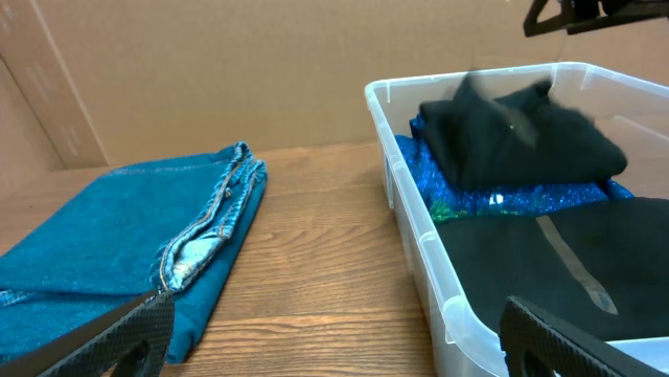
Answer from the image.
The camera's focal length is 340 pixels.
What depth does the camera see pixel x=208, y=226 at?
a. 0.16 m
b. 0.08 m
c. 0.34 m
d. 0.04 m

c

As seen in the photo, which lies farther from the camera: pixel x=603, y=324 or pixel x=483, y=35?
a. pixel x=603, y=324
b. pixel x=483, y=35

b

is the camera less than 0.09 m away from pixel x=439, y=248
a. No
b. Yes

a

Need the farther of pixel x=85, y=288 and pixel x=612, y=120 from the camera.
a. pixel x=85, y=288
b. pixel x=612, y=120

b

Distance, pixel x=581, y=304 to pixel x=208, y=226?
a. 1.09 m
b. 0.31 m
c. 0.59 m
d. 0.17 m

b

